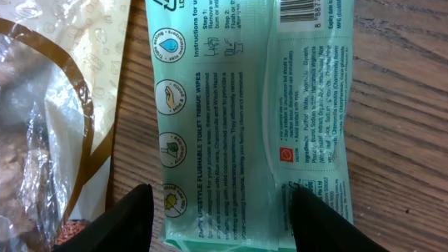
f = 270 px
Suppose someone pokes the bag at 45,0 so it slides right in the picture; does it go away from the centre or toward the centre of the frame?
toward the centre
Is the claim 'the bag at 45,0 is not on the left side of the photo' correct?
no
